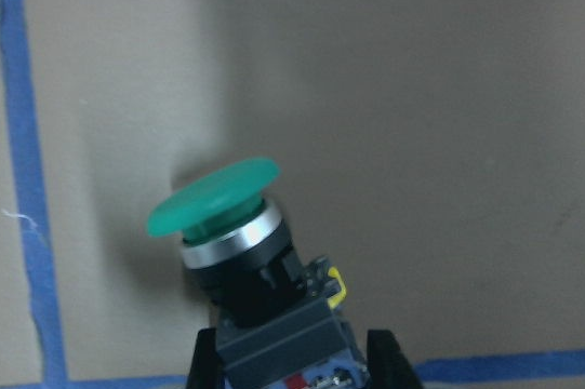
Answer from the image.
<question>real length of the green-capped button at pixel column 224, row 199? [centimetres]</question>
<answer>About 3.7 cm.</answer>
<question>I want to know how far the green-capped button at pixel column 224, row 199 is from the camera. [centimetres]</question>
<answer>About 12.7 cm.</answer>
